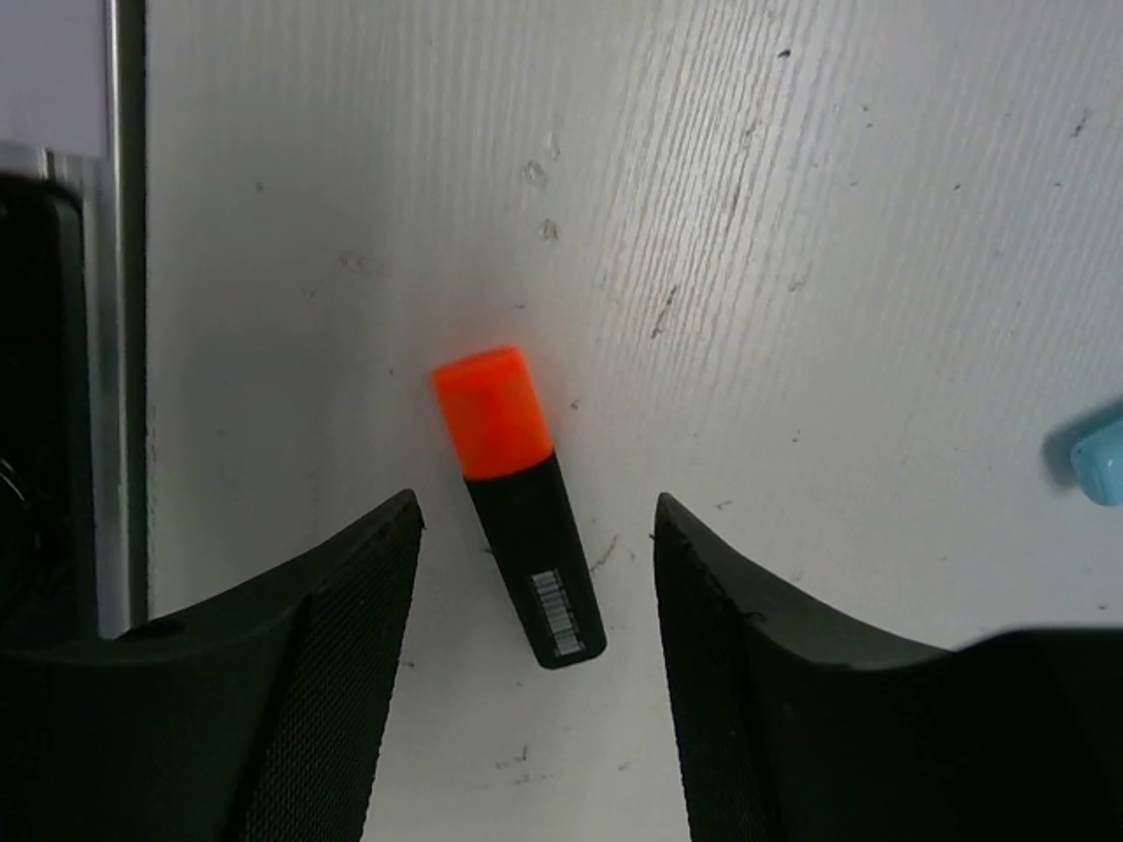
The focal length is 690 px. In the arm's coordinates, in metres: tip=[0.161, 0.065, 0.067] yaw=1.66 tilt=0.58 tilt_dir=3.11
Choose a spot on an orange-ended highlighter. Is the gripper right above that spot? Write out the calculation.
Orange-ended highlighter: at (485, 390)
Where the gripper would land: (526, 440)
Offset right in the picture ≈ -0.012 m
Offset up in the picture ≈ 0.015 m
Picture right, in the arm's axes = (cos(yaw), sin(yaw)) = (cos(1.66), sin(1.66)) = (-0.089, 0.996)
Picture up, in the arm's axes = (-sin(yaw), cos(yaw)) = (-0.996, -0.089)
Move = offset right * picture right + offset up * picture up = -0.012 * (-0.089, 0.996) + 0.015 * (-0.996, -0.089) = (-0.014, -0.013) m
Goal = tip + move = (0.161, 0.065) + (-0.014, -0.013) = (0.147, 0.052) m
Distance to move = sqrt((-0.014)^2 + (-0.013)^2) = 0.019 m
Lined up (within 0.02 m)? 0.019 < 0.02, so yes
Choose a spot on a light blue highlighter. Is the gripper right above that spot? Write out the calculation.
Light blue highlighter: at (1090, 469)
Where the gripper would land: (526, 440)
Offset right in the picture ≈ 0.173 m
Offset up in the picture ≈ -0.011 m
Picture right, in the arm's axes = (cos(yaw), sin(yaw)) = (cos(1.66), sin(1.66)) = (-0.089, 0.996)
Picture up, in the arm's axes = (-sin(yaw), cos(yaw)) = (-0.996, -0.089)
Move = offset right * picture right + offset up * picture up = 0.173 * (-0.089, 0.996) + (-0.011) * (-0.996, -0.089) = (-0.004, 0.173) m
Goal = tip + move = (0.161, 0.065) + (-0.004, 0.173) = (0.157, 0.238) m
Distance to move = sqrt((-0.004)^2 + 0.173^2) = 0.173 m
Lined up (within 0.02 m)? 0.173 >= 0.02, so no
